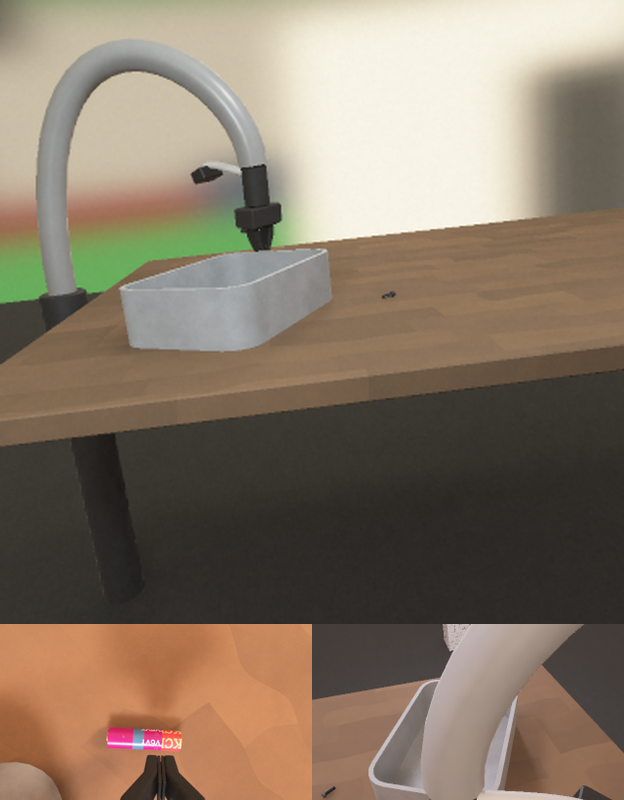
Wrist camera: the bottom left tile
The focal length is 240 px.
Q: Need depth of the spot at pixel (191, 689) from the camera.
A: About 0.213 m
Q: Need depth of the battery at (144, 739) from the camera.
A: About 0.205 m
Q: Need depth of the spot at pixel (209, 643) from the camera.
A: About 0.201 m
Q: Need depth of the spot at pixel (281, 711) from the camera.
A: About 0.227 m
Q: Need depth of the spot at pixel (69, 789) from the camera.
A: About 0.234 m
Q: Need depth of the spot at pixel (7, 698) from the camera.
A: About 0.202 m
